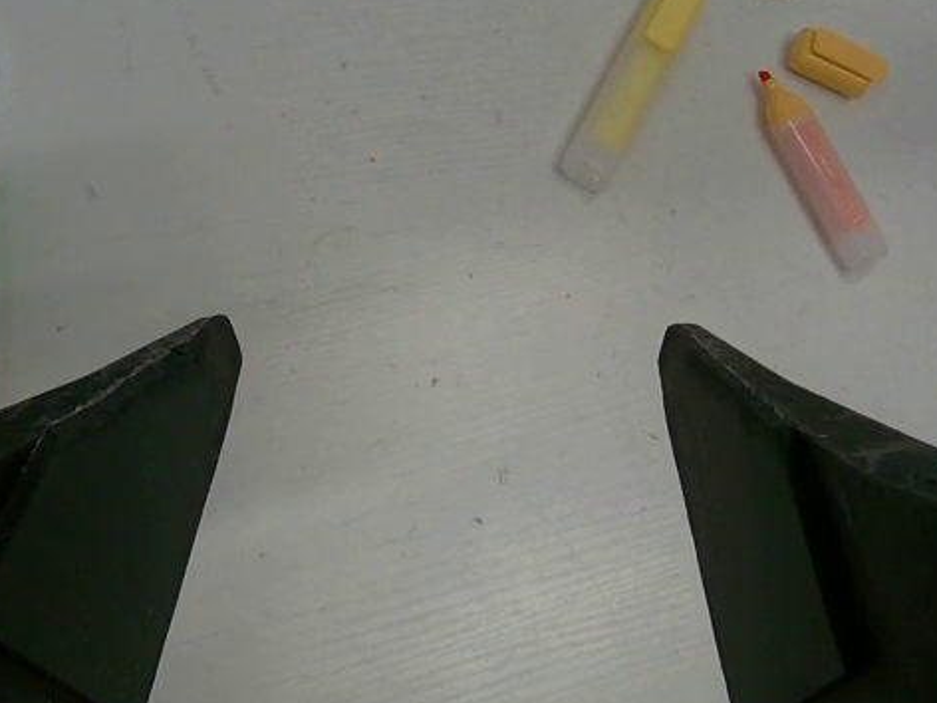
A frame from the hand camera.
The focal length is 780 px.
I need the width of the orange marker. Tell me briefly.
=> Probably around 23 mm.
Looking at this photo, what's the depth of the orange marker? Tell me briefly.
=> 363 mm or so.
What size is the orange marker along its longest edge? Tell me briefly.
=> Probably 105 mm.
